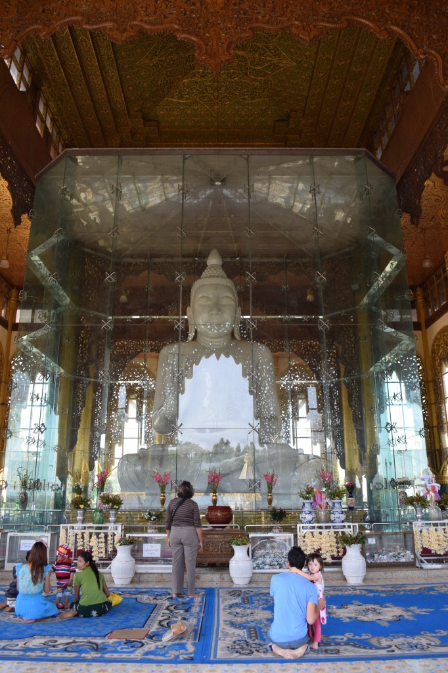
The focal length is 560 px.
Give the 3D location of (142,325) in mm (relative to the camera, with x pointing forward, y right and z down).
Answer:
(7336, -1065, -142)

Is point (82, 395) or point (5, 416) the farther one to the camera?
point (5, 416)

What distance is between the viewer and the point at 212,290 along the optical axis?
7.54 m

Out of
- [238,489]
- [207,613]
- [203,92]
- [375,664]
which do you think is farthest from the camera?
[203,92]

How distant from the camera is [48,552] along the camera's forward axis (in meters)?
5.48

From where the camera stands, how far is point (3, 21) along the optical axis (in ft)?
17.8

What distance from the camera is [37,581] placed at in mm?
3449

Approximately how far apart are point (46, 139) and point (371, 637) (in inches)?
288

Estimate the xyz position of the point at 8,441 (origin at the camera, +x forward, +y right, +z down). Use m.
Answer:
(6.36, -2.45, 1.19)

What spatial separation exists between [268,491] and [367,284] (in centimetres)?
290

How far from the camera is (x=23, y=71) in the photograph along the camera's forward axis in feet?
23.1

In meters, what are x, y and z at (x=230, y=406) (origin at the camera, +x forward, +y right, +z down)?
(7.02, 0.09, 0.88)

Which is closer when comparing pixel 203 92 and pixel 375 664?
pixel 375 664

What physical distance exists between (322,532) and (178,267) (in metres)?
3.91

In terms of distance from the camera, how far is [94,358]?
7039mm

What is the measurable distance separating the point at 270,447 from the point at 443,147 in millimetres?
4079

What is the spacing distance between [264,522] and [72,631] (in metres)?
3.35

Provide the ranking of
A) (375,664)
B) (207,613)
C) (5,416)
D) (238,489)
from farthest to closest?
1. (5,416)
2. (238,489)
3. (207,613)
4. (375,664)

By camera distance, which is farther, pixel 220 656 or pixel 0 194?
pixel 0 194

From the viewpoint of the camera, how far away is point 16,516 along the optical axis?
5945mm

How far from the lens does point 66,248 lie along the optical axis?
24.1 feet

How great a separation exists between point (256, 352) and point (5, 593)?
414 centimetres

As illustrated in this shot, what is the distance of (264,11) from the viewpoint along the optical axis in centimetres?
558
